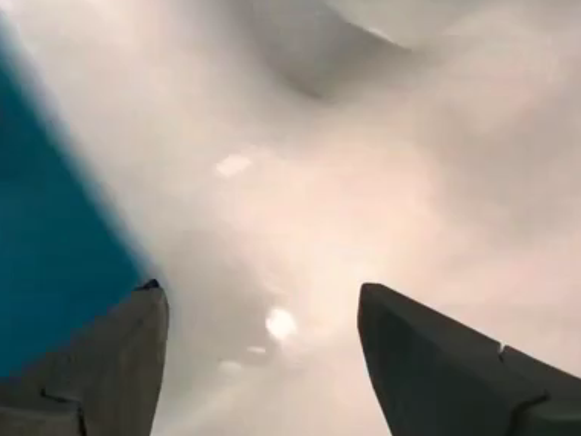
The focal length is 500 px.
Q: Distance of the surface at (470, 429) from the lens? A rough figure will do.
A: It's about 7 cm away.
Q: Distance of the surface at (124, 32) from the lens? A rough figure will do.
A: It's about 26 cm away.
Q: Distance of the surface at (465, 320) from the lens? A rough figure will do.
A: It's about 29 cm away.
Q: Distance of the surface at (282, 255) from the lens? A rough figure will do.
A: It's about 27 cm away.
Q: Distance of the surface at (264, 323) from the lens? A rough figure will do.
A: It's about 26 cm away.
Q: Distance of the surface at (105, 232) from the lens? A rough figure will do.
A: It's about 24 cm away.
